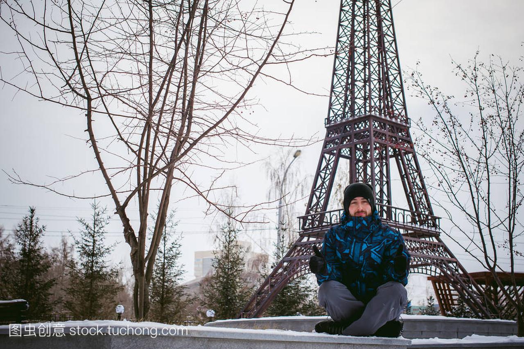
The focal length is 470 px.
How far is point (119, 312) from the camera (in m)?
11.438
